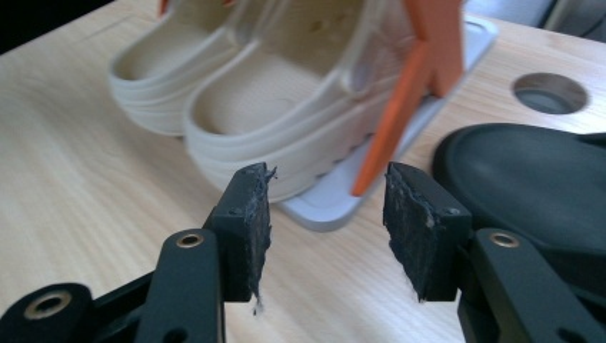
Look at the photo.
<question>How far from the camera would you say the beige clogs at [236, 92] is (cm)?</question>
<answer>20.7 cm.</answer>
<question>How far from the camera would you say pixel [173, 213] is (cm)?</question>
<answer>21.4 cm.</answer>
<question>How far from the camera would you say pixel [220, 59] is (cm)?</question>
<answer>22.3 cm.</answer>
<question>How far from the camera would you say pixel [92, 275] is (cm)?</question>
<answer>19.5 cm.</answer>
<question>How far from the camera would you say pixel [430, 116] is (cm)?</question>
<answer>22.8 cm.</answer>
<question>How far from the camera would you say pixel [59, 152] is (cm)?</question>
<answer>27.2 cm.</answer>
